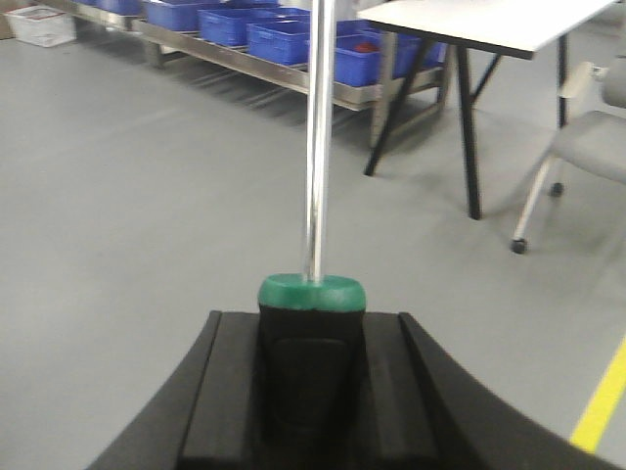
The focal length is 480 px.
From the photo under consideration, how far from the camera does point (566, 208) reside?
6.963 feet

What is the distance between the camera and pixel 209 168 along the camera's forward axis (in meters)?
2.430

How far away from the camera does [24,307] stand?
164.5 cm

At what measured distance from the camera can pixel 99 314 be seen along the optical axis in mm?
1624

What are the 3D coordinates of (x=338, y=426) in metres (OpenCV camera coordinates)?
(0.006, 0.047, 0.111)

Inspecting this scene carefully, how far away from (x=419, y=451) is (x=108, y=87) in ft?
12.057

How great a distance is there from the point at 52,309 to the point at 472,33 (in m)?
1.720

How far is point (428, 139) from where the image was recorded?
2674 mm

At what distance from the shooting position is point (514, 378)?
1419mm

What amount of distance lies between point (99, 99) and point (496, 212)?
2.535 m

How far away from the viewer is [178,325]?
1586 millimetres

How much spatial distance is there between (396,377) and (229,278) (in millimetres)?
1714

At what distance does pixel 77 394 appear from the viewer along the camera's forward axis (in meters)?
1.376

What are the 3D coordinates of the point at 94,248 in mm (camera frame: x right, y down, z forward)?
(-856, 117, 1914)

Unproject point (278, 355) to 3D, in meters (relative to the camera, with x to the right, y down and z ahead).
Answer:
(-0.008, 0.031, 0.110)

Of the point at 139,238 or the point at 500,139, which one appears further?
the point at 500,139

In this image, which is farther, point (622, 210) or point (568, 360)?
point (622, 210)

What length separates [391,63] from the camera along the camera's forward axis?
7.489 feet

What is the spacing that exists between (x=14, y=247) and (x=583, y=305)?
2.114m

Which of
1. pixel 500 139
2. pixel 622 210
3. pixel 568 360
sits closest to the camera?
pixel 568 360

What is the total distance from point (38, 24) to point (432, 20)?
11.744 feet

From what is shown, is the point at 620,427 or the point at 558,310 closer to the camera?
the point at 620,427

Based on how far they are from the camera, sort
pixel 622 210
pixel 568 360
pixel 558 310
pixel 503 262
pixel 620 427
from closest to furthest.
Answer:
pixel 620 427 → pixel 568 360 → pixel 558 310 → pixel 503 262 → pixel 622 210
